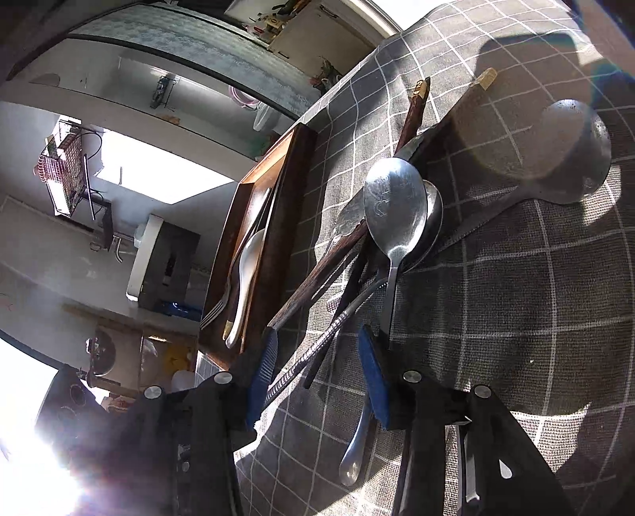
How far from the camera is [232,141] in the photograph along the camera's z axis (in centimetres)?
234.8

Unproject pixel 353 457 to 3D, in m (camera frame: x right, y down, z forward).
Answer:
(0.020, 0.102, 0.101)

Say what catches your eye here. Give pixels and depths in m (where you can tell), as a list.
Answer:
- wooden tray (285,222): 0.222 m
- ribbed dark utensil handle (313,353): 0.142 m
- round ladle (571,155)
- engraved steel spoon (393,210): 0.113 m

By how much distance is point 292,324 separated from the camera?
186 millimetres

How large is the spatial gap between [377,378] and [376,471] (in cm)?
6.3

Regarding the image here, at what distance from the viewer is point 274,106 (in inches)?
43.27

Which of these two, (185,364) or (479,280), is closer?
(479,280)

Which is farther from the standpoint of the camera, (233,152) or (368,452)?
(233,152)

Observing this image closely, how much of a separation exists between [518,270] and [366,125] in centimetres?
17.5

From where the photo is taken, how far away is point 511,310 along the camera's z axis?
72 mm

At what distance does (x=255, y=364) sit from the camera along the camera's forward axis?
90 millimetres

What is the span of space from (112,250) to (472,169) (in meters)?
1.405

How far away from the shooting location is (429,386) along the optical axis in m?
0.073

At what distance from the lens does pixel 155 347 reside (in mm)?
1024

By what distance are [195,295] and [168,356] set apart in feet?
1.380

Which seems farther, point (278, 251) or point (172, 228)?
point (172, 228)

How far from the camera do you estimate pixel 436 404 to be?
0.064 metres

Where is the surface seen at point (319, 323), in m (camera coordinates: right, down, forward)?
(0.002, 0.038, 0.162)
